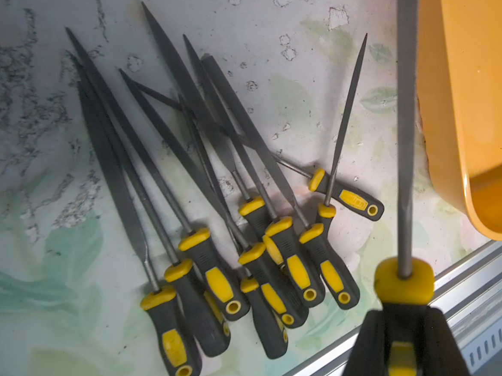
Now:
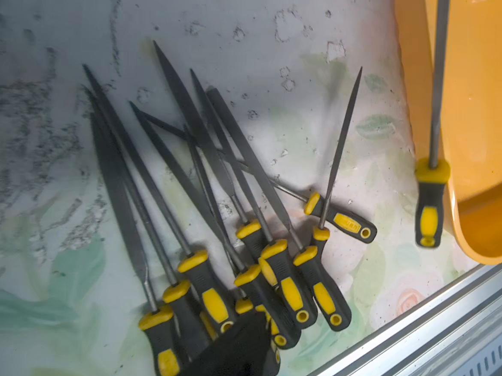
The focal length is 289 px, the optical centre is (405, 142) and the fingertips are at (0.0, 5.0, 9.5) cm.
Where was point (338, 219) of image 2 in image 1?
[345, 195]
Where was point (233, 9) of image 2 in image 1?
out of view
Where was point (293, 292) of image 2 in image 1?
[300, 271]
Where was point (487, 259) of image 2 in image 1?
[498, 235]
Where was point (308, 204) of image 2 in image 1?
[313, 180]
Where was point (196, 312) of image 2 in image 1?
[199, 291]
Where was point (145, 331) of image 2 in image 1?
[148, 311]
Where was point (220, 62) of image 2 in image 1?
[215, 28]
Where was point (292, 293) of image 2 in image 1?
[299, 272]
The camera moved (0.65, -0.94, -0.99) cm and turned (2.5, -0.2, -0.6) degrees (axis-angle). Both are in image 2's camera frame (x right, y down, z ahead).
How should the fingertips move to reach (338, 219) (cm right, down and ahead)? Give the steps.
In image 1: (345, 195)
Lens distortion: small, but non-square pixels can throw off triangulation
Depth ≈ 22.0 cm
Right of the camera ≈ -5.0 cm
Down from the camera ≈ 5.4 cm
Offset = (right, down, depth) − fingertips = (-5.0, 5.4, 22.0) − (0.0, 5.0, 9.5) = (-5.0, 0.4, 12.5) cm
Would the fingertips close on that exact spot? no
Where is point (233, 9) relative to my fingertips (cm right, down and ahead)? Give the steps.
In image 1: out of view, so can't triangulate
Depth ≈ 18.4 cm
Right of the camera ≈ -10.9 cm
Down from the camera ≈ -8.0 cm
Offset = (right, down, depth) − fingertips = (-10.9, -8.0, 18.4) − (0.0, 5.0, 9.5) = (-10.9, -13.0, 8.9) cm
Would the fingertips close on that exact spot? no
